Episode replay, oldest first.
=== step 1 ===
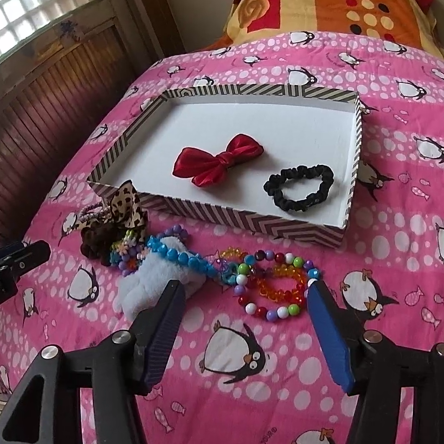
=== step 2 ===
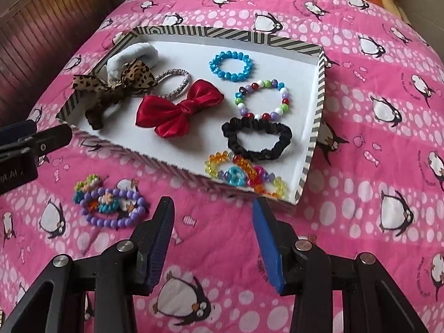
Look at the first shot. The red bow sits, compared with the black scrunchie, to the left in the photo.
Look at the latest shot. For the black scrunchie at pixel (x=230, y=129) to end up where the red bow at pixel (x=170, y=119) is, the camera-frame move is 6.7 centimetres left, 1.1 centimetres up and 0.3 centimetres forward.
